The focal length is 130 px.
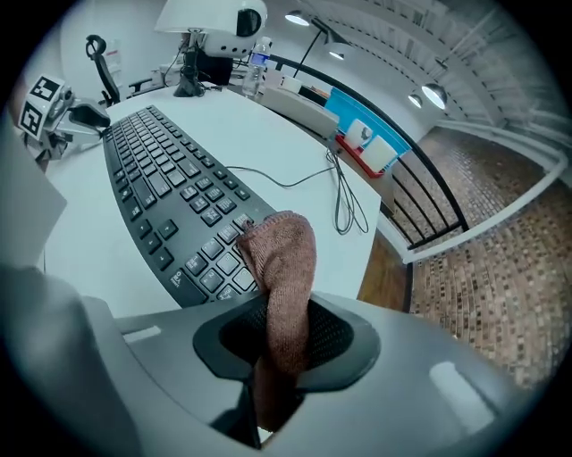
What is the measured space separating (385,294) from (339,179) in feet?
5.636

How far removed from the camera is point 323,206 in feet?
0.686

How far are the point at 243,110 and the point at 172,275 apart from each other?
0.399m

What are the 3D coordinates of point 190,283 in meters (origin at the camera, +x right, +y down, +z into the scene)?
(-0.078, 0.046, 0.090)

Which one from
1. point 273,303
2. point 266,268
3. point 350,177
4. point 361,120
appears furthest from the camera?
point 361,120

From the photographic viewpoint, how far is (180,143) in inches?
5.57

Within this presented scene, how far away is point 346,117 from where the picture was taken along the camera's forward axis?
1.444ft

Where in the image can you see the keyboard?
[161,192]

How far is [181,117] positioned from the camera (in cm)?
19.4

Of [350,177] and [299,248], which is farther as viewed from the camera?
[350,177]

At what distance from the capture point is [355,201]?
25.6 cm

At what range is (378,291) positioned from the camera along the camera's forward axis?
4.101 ft

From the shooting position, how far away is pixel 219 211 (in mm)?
124

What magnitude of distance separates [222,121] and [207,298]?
318 mm

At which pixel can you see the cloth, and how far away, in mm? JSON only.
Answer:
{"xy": [284, 258], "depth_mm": 101}

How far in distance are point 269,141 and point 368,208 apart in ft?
0.824

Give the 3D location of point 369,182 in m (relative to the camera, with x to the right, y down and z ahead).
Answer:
(0.236, -0.125, 0.342)

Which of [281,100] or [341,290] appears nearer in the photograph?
[341,290]

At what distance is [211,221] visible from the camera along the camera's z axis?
4.56 inches
